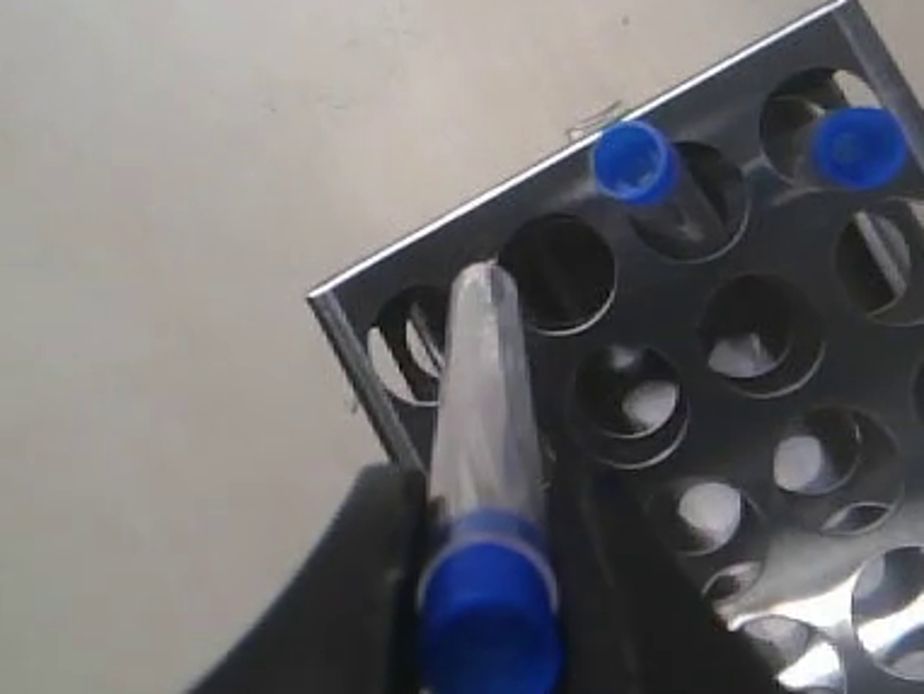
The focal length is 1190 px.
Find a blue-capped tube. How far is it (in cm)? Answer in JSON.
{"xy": [489, 646], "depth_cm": 9.2}
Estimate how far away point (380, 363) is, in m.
0.21
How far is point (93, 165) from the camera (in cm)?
30.7
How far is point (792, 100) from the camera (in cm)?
20.5
